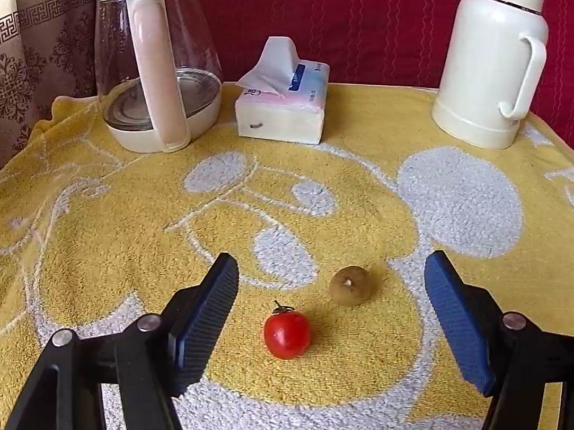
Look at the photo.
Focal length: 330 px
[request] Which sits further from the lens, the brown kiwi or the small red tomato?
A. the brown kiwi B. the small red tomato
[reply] A
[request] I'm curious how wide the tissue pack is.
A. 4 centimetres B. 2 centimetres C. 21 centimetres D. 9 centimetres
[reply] D
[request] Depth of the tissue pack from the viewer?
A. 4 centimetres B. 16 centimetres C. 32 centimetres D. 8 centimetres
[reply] C
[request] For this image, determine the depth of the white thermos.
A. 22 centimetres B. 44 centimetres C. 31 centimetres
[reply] C
